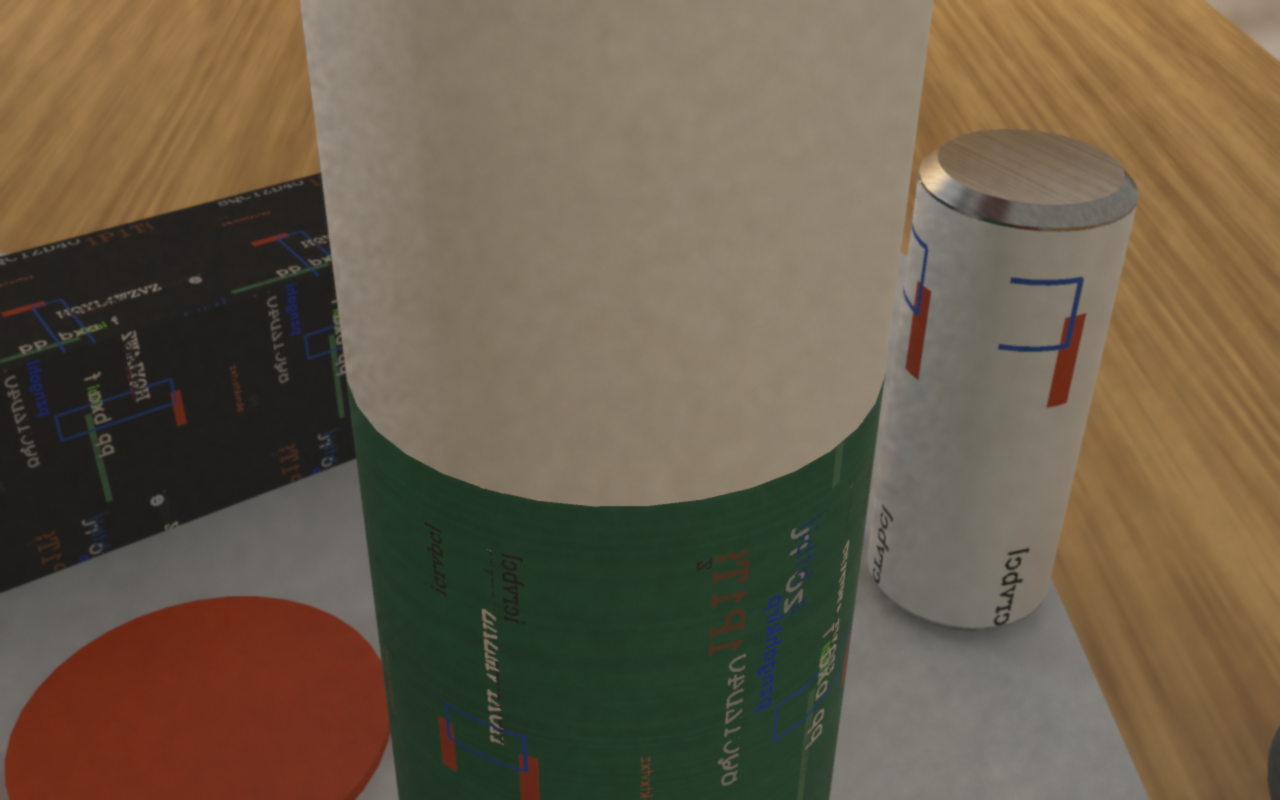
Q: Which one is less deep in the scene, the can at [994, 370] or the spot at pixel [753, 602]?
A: the spot at pixel [753, 602]
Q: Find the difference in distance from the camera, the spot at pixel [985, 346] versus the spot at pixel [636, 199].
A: 175 mm
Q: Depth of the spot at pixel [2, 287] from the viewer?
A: 410 mm
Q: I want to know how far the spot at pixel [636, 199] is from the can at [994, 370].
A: 199 mm
